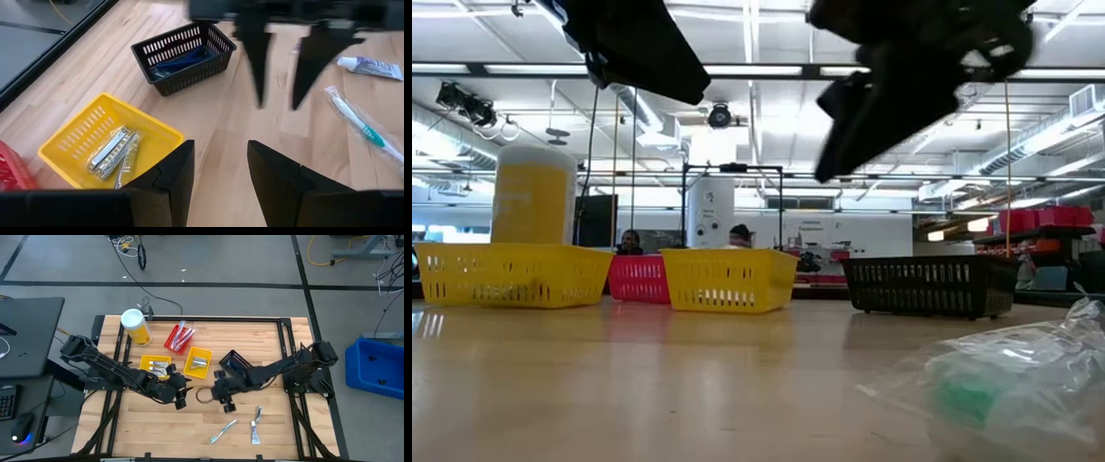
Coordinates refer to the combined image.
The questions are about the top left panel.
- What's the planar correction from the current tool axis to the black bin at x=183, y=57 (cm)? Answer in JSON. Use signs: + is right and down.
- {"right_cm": -5.2, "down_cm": -2.6}
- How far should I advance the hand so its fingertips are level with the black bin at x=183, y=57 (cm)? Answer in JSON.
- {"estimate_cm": 32.5}
